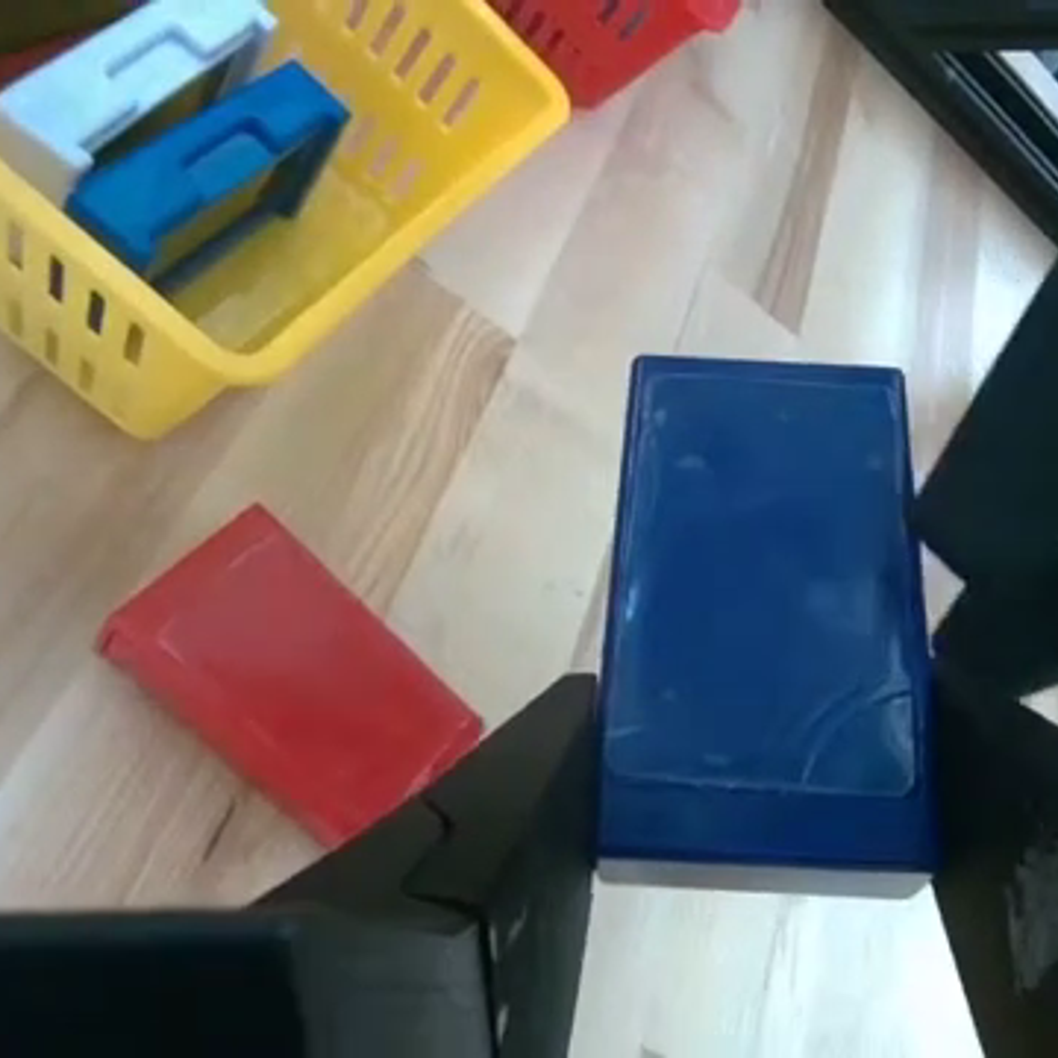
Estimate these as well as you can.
the yellow tray at (454, 101) compared to the red block at (260, 650), nearer	the red block
length of the blue block at (762, 721)	2.4 inches
gripper opening for the blue block at (762, 721)	1.3 inches
